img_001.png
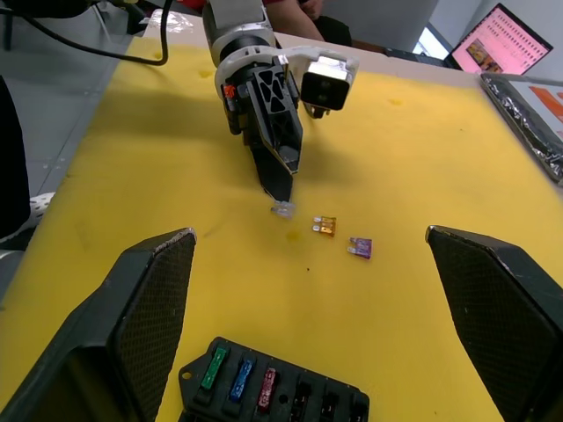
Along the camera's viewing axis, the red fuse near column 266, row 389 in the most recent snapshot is 17 centimetres out.
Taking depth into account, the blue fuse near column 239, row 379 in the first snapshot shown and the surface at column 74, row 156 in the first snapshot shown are 22 centimetres apart.
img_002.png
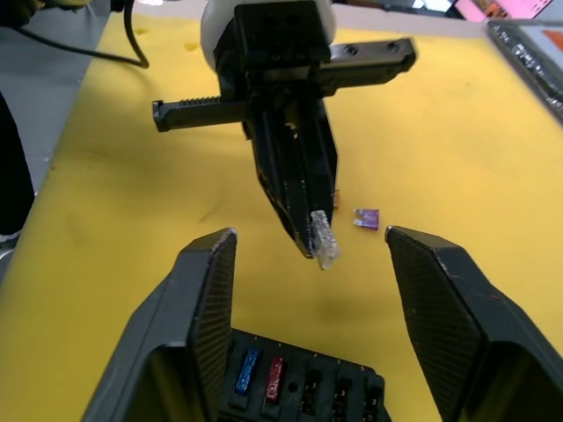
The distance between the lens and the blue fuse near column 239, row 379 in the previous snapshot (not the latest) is 17 centimetres.
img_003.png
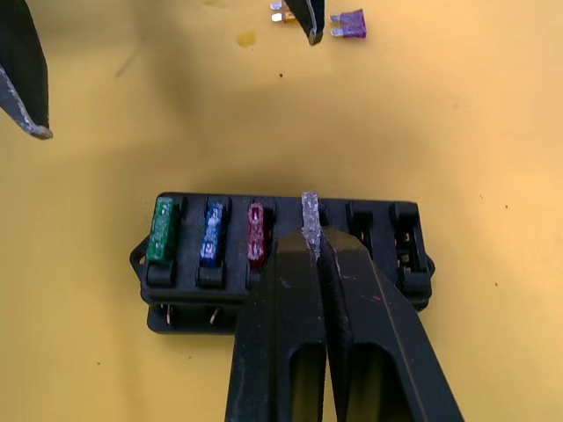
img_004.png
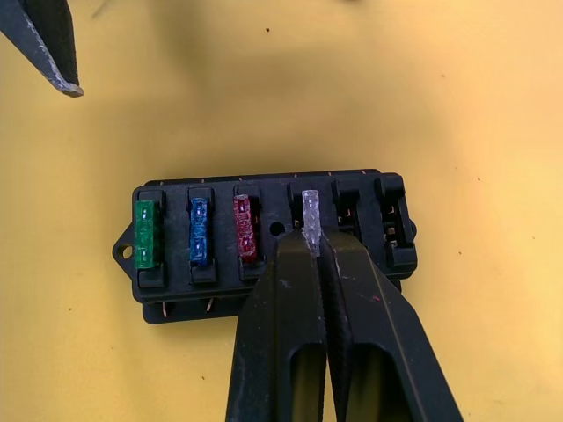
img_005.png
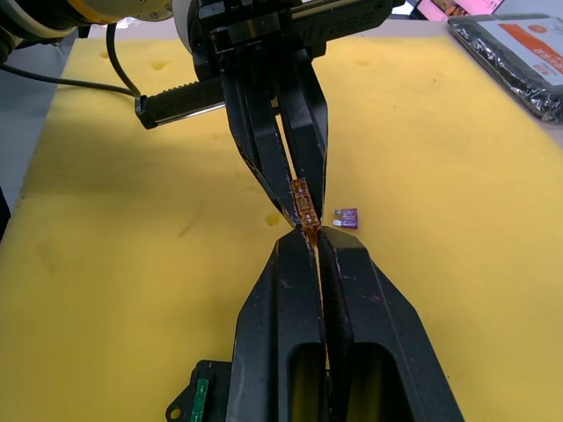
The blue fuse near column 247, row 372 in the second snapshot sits 16 centimetres from the camera.
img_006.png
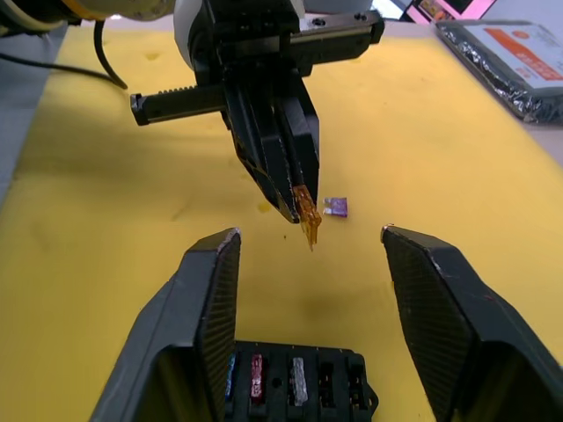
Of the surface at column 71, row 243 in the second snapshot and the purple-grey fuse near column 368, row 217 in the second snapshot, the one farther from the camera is the purple-grey fuse near column 368, row 217 in the second snapshot.
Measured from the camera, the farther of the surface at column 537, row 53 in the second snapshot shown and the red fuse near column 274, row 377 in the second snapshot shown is the surface at column 537, row 53 in the second snapshot shown.
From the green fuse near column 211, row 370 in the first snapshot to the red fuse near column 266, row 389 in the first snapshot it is 3 centimetres.
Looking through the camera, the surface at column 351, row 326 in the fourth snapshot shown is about 6 centimetres away.
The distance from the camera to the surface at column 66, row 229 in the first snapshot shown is 23 centimetres.
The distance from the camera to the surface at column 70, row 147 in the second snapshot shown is 26 centimetres.
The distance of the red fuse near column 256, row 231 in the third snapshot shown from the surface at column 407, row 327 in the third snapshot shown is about 6 centimetres.
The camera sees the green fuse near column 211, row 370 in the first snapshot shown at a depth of 17 centimetres.
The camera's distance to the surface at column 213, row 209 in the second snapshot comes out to 25 centimetres.
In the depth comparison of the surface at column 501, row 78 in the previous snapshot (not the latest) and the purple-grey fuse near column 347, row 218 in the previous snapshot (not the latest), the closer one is the purple-grey fuse near column 347, row 218 in the previous snapshot (not the latest).
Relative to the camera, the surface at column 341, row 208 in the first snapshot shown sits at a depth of 31 centimetres.
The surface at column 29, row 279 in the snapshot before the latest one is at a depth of 20 centimetres.
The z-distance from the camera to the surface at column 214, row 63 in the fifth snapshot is 14 centimetres.
